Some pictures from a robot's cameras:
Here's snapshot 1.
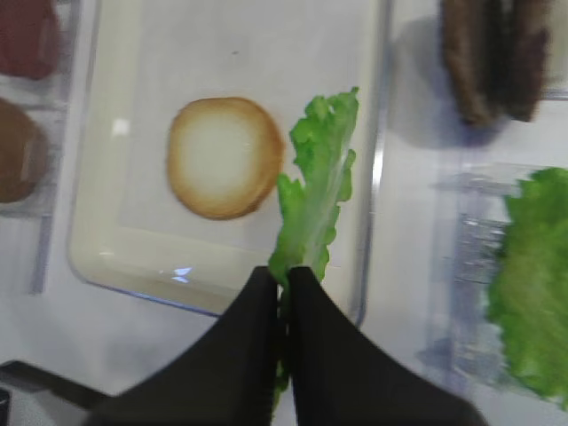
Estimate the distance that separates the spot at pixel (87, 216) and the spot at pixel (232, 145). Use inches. 5.9 inches
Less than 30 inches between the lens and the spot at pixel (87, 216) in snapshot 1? Yes
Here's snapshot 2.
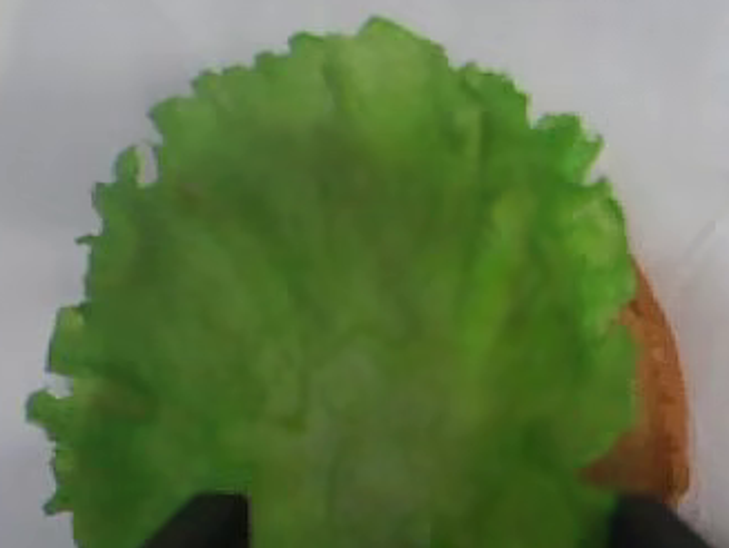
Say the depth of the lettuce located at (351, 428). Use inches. 6.2 inches
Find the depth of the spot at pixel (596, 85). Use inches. 6.4 inches
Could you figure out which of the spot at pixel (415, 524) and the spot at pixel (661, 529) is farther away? The spot at pixel (415, 524)
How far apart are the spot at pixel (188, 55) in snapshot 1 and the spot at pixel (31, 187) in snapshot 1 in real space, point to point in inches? 7.4 inches
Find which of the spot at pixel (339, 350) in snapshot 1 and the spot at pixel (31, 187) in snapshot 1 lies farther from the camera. The spot at pixel (31, 187) in snapshot 1
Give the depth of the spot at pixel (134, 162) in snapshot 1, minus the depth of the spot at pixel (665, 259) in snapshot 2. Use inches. 8.4 inches
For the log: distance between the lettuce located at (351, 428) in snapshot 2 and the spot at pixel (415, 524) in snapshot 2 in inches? 0.7 inches
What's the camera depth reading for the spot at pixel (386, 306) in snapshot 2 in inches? 6.1 inches
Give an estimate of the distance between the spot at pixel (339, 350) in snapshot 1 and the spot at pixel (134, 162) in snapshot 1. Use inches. 13.0 inches
